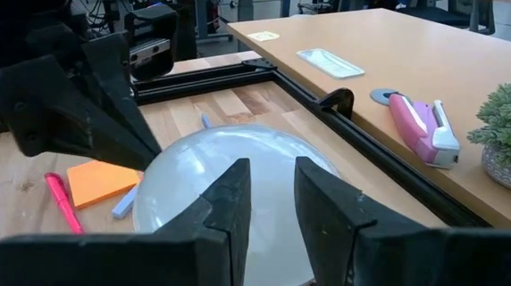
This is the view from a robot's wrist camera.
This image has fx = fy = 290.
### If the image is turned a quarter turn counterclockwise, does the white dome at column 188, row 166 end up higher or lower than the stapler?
lower

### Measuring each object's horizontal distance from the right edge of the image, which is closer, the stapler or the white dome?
the stapler

